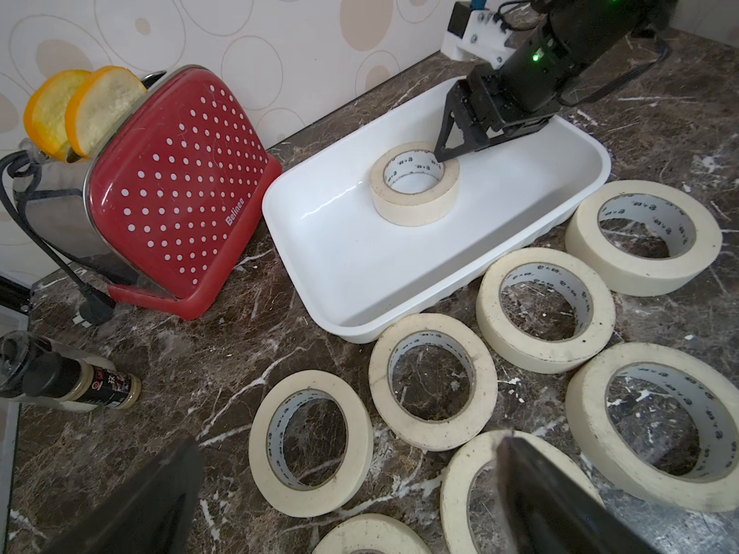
the surface at (30, 67) or the surface at (130, 78) in front ... the surface at (130, 78)
sensor-to-surface at (675, 127) distance ... 43.3 cm
the surface at (499, 523) z distance from camera ... 26.7 cm
the surface at (82, 156) distance from lens ... 27.9 cm
estimated 3D distance, the surface at (442, 57) to the surface at (130, 78) ... 53.0 cm
the surface at (356, 431) depth estimate ... 28.0 cm
the surface at (442, 57) depth value ... 60.5 cm
the surface at (499, 523) to the surface at (675, 127) straight line ... 50.2 cm
